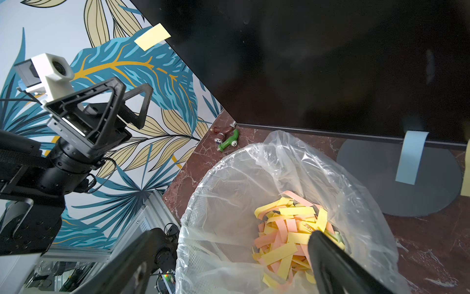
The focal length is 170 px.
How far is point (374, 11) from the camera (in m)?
0.127
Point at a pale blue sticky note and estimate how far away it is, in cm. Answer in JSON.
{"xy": [415, 137], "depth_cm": 22.0}
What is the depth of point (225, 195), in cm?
29.3
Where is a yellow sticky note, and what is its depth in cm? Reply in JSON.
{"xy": [289, 210], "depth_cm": 37.2}
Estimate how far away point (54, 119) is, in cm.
20.2
